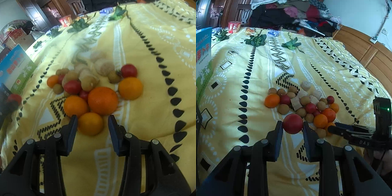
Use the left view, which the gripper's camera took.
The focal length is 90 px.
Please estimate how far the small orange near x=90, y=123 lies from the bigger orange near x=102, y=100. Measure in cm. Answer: 3.5 centimeters.
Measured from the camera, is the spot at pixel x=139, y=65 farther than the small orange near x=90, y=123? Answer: Yes.
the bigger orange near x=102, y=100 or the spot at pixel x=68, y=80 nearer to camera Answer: The bigger orange near x=102, y=100.
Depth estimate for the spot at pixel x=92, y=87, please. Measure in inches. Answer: 5.6 inches.
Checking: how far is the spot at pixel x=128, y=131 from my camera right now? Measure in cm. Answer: 11.0 centimeters.
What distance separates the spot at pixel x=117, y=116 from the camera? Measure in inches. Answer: 5.1 inches.
